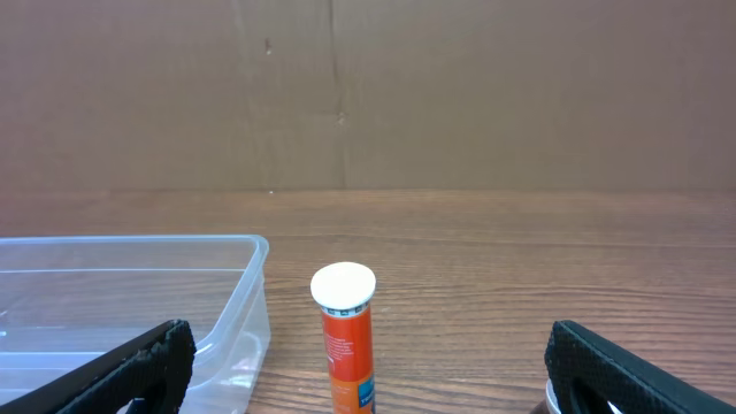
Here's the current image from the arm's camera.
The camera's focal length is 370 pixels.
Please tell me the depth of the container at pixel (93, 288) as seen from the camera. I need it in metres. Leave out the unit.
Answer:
0.364
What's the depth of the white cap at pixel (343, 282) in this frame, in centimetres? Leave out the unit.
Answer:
19.8
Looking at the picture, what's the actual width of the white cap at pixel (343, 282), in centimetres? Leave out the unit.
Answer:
3.4
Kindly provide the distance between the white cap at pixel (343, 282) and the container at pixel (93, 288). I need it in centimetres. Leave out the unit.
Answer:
30.7
